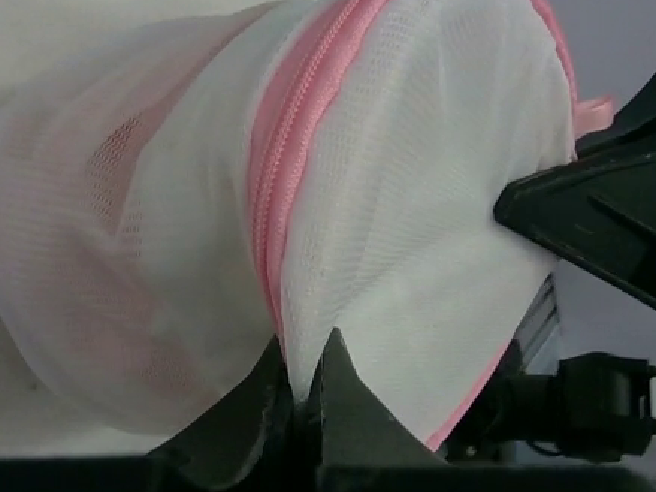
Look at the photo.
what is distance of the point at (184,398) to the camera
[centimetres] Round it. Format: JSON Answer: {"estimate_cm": 16}
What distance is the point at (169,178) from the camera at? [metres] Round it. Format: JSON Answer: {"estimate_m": 0.13}
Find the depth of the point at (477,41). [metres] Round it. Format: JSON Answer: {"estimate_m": 0.16}
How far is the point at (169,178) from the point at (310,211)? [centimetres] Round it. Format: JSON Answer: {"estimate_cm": 4}
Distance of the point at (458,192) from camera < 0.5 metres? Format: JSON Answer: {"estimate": true}
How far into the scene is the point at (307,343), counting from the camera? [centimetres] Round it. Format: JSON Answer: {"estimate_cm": 11}
